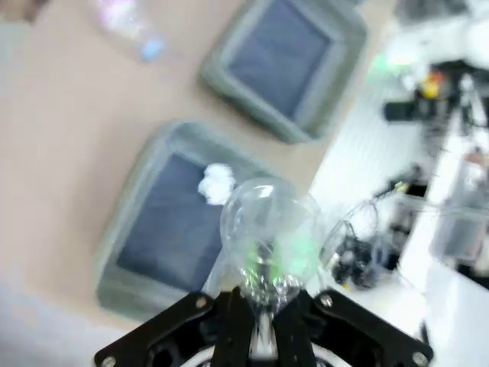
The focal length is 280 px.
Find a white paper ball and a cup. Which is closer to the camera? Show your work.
White paper ball: at (216, 183), depth ≈ 42.4 cm
Cup: at (267, 225), depth ≈ 12.1 cm
Comparison: 12.1 < 42.4
Closer: cup
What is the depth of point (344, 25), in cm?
46.8
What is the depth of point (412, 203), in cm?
84.9
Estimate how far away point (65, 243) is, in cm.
36.5
